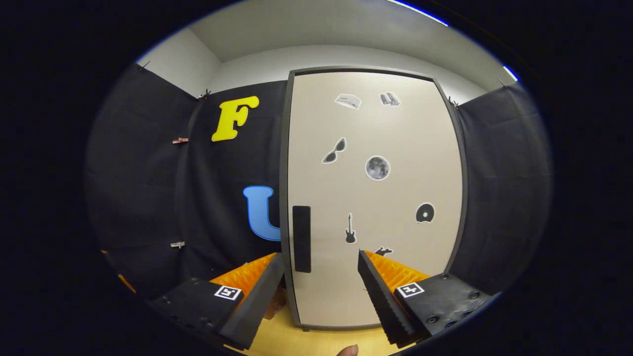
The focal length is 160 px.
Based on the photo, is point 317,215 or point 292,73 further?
point 292,73

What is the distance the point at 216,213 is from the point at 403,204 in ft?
2.678

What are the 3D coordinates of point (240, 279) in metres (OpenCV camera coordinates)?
(-0.055, 0.080, 0.083)

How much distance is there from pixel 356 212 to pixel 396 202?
68 mm

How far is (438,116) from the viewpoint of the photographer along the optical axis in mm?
223

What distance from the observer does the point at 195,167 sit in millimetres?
686

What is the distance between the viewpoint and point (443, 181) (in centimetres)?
21.7

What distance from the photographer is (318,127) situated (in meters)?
0.259

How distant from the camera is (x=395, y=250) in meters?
0.224

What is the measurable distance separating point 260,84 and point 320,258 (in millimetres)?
988

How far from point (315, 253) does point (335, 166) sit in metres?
0.169

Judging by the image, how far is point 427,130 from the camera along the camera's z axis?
0.227m

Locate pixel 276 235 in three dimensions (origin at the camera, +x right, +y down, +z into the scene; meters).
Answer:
(-0.184, 0.275, 0.658)

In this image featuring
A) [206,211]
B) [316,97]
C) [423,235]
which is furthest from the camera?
[206,211]

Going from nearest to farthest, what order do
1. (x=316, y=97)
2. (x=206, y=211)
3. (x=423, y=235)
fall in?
(x=423, y=235) < (x=316, y=97) < (x=206, y=211)

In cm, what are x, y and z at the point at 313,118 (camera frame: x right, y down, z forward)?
(-0.8, -12.8, 26.2)

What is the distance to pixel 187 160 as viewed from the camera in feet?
2.202

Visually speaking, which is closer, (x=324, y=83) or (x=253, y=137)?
(x=324, y=83)

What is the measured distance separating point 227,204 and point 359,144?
0.721 meters

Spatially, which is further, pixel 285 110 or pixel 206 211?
pixel 206 211

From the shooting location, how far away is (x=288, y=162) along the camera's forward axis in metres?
0.265

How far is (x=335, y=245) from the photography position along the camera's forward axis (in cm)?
24.1

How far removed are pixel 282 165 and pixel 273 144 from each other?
0.480 m
